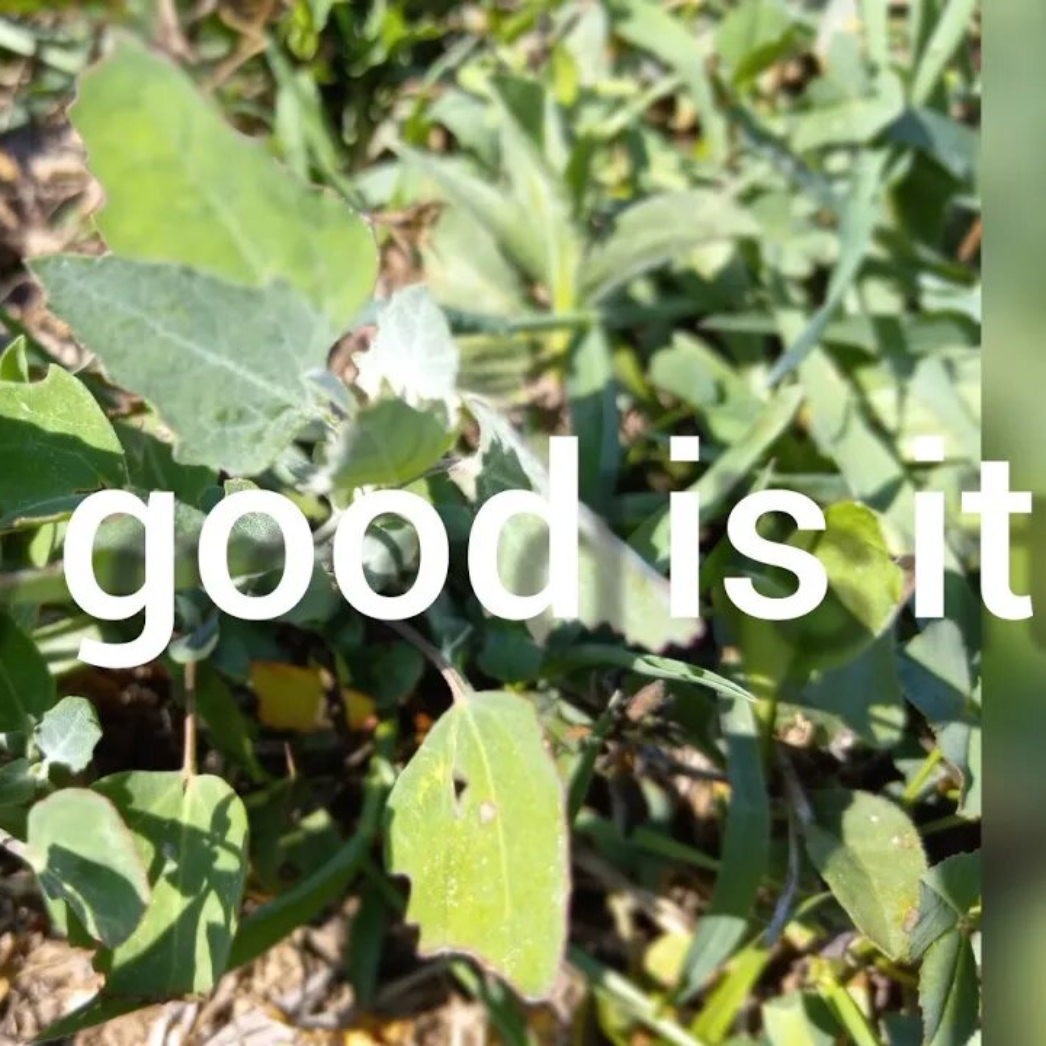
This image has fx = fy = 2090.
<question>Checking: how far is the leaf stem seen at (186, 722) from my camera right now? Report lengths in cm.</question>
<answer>33.5 cm.</answer>
